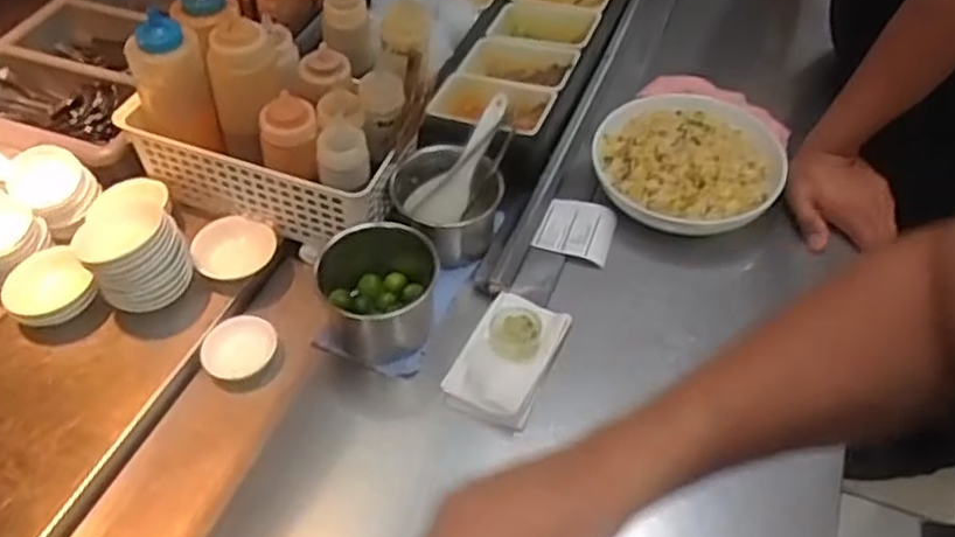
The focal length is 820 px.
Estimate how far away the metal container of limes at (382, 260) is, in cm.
81.5
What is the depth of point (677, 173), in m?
0.91
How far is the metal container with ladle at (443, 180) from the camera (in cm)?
90.6
